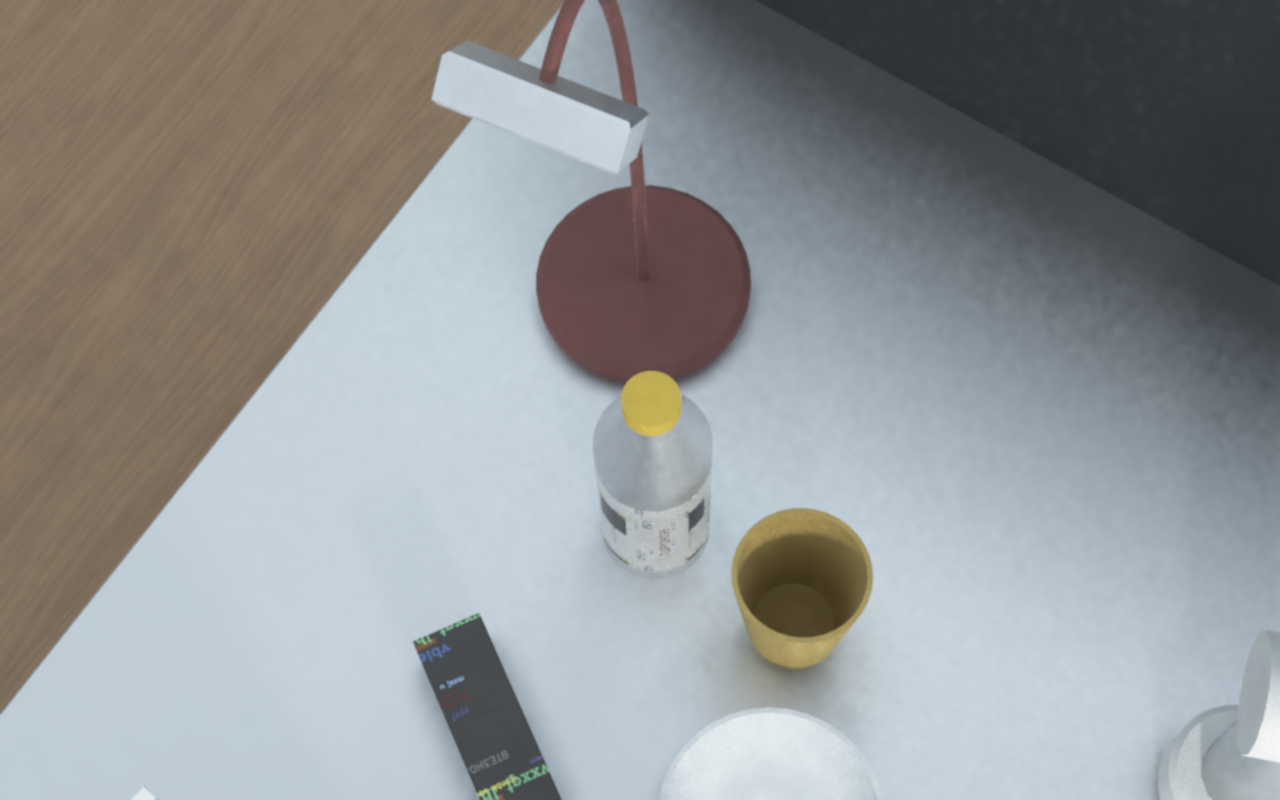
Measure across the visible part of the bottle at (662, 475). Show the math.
Actual size ≈ 6.0 cm
Opposite edges: (596, 475), (711, 475)
Size in pixels = 711 - 596 = 115 px
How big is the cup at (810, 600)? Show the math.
Actual size ≈ 8.2 cm
Opposite edges: (781, 511), (828, 654)
Size in pixels = √((828 - 781)² + (654 - 511)²) = 151 px
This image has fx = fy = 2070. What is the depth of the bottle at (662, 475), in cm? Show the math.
Distance from the camera = focal length · actual size / size in pixels = 2070 · 6.0 / 115 = 108.0 cm
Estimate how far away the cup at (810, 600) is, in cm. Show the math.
Distance from the camera = focal length · actual size / size in pixels = 2070 · 8.2 / 151 = 112.4 cm
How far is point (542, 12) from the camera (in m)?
2.115
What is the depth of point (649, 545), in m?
1.142
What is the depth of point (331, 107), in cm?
207.6
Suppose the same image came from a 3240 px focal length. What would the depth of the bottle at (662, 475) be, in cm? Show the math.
Distance from the camera = focal length · actual size / size in pixels = 3240 · 6.0 / 115 = 169.0 cm
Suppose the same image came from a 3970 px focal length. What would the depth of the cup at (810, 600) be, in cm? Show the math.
Distance from the camera = focal length · actual size / size in pixels = 3970 · 8.2 / 151 = 215.6 cm
